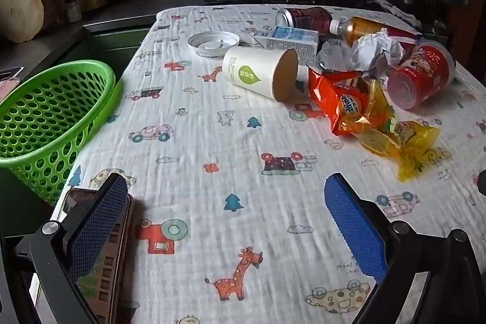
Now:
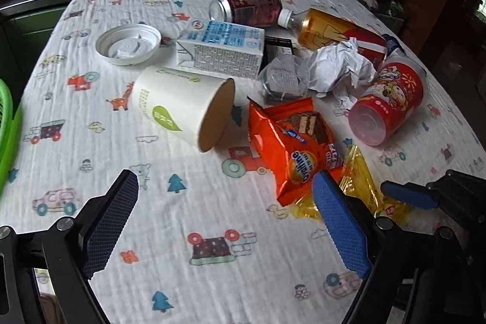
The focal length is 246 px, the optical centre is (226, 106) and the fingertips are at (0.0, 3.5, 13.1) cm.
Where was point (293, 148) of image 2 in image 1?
[341, 93]
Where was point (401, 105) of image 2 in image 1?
[427, 72]
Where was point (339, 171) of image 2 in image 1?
[379, 119]
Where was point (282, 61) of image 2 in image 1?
[332, 46]
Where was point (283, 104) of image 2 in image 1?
[334, 73]
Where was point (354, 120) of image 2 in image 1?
[392, 90]
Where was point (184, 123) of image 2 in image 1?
[262, 74]
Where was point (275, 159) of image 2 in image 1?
[329, 103]
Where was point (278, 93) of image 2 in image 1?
[330, 69]
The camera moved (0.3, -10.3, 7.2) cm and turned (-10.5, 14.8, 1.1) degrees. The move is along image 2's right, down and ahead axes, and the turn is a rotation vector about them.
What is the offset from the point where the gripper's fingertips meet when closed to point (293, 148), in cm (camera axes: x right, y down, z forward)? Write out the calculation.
Same point in image 1: (341, 93)
Lens distortion: small
Without the rotation = (341, 93) rotated by (10.5, -14.8, -1.1) degrees = (272, 48)
Shift in y = 48 − 148 = -100 px
Pixels from centre = 48 − 106 = -58 px
Depth = (focal length × move down − pixels from centre × move ahead) / shift = (246 × (-10.3) − (-58) × 7.2) / (-100) = (-2533.8 − (-417.6)) / (-100) = -2116.2 / (-100) = 21.2 cm
Right of the camera ≈ 6.0 cm
Down from the camera ≈ 3.8 cm
From the fingertips = (right, down, depth) − fingertips = (6.0, 3.8, 21.2) − (0.0, 3.5, 13.1) = (6.0, 0.3, 8.1) cm
If I closed now, would that point be between the fingertips? no
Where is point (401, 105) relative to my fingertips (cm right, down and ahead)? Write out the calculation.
Same point in image 1: (427, 72)
Lens distortion: too large to triangulate
Depth ≈ 23.2 cm
Right of the camera ≈ 20.3 cm
Down from the camera ≈ -0.1 cm
From the fingertips = (right, down, depth) − fingertips = (20.3, -0.1, 23.2) − (0.0, 3.5, 13.1) = (20.3, -3.6, 10.1) cm
If I closed now, would that point be between the fingertips? no
